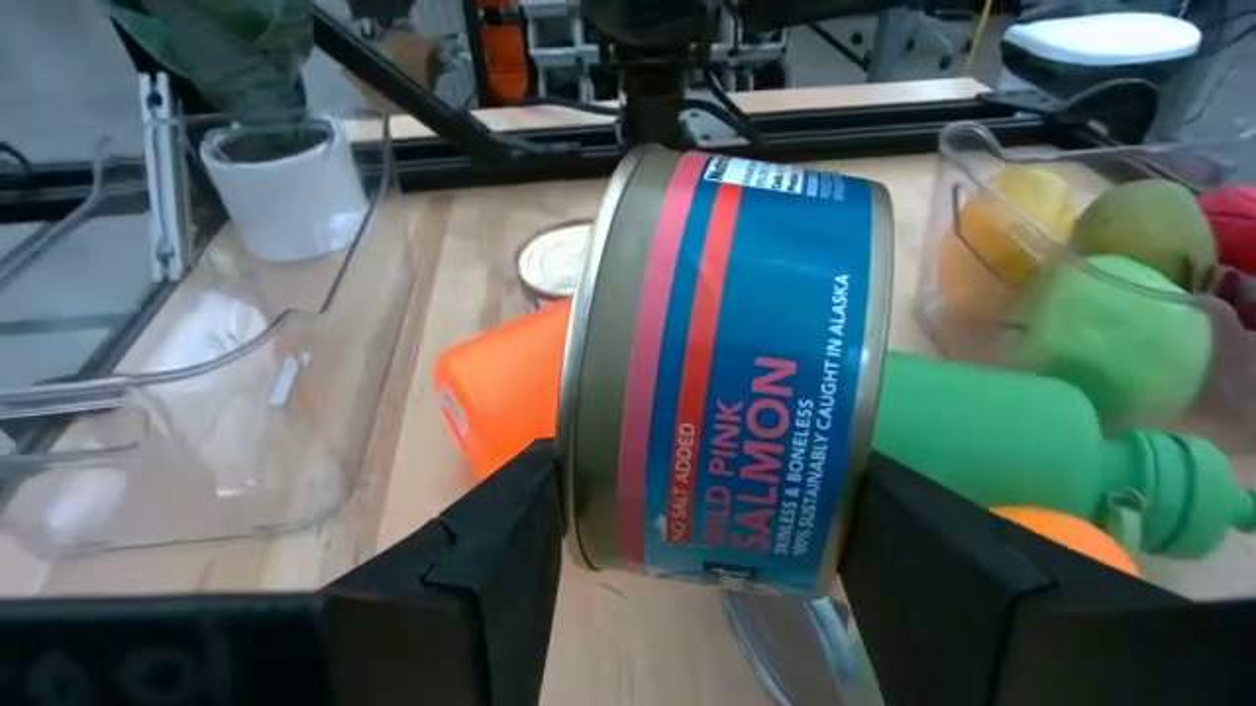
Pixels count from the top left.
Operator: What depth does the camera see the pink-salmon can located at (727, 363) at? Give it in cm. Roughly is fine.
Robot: ~9 centimetres
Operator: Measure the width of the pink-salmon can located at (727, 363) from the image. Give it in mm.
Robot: ~43 millimetres
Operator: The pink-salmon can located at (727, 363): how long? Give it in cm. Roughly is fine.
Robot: ~7 centimetres
